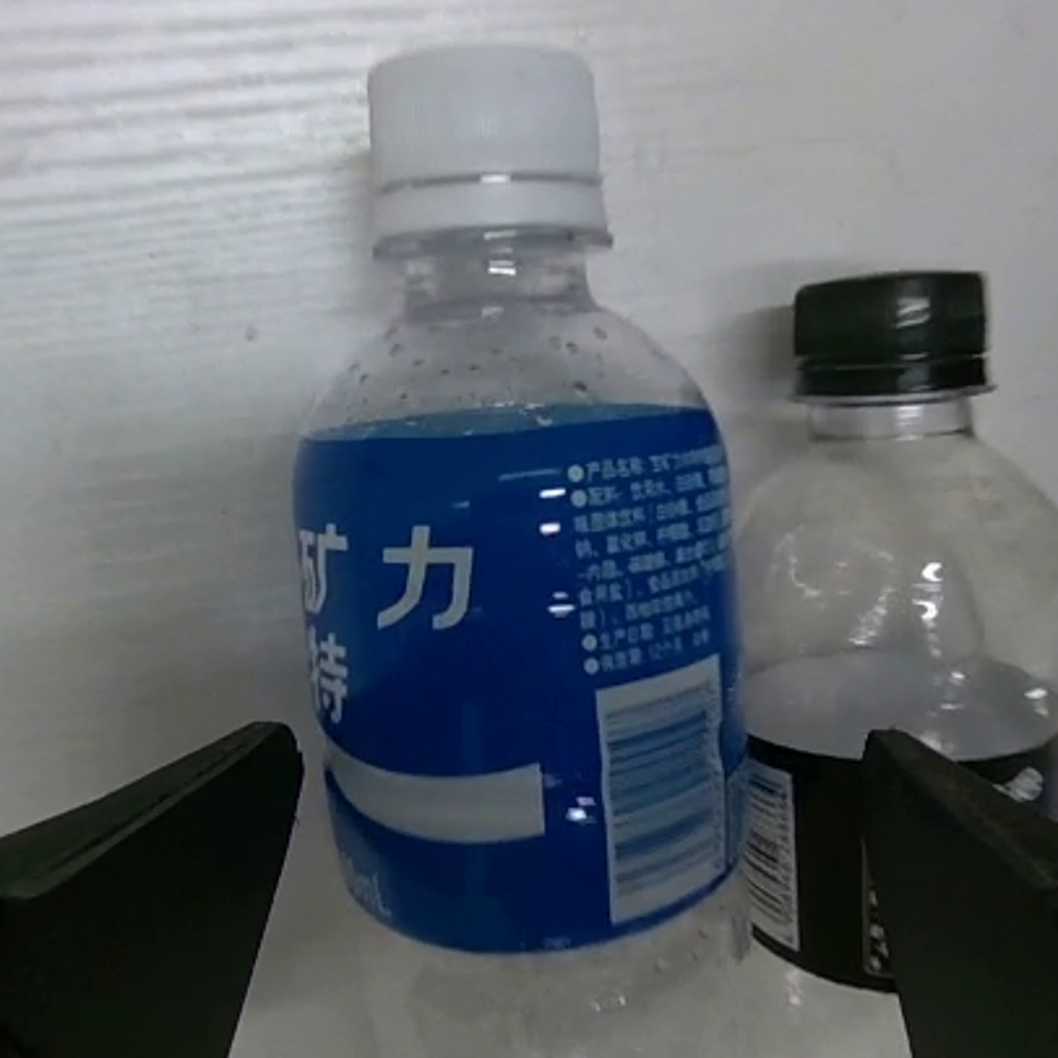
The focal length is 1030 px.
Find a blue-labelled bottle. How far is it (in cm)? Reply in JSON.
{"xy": [514, 548], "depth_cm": 11.8}
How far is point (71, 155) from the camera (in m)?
0.144
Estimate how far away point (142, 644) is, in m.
0.166
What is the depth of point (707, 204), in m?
0.170
